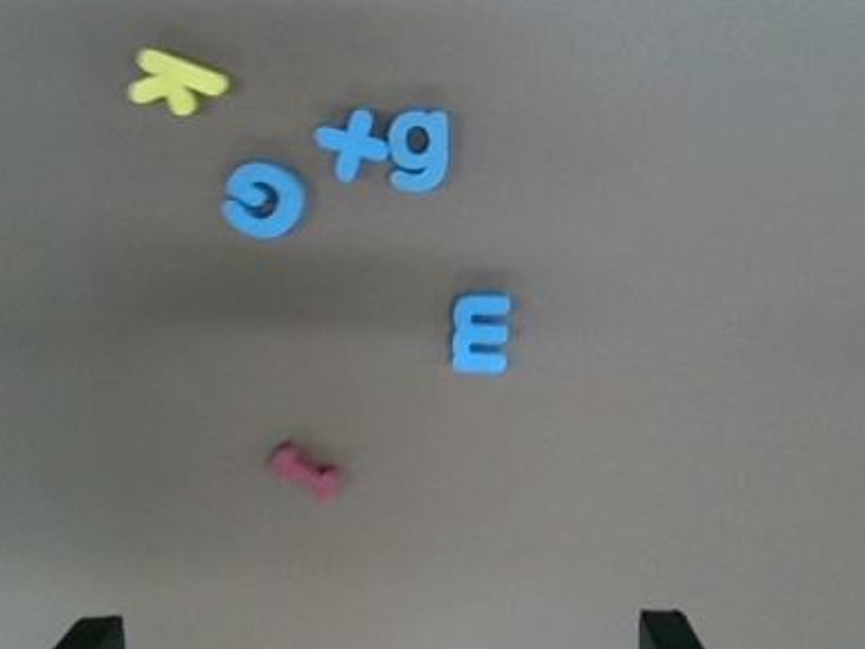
[request] What's the grasp width for the blue letter at (266, 190)?
[reply] About 0.031 m.
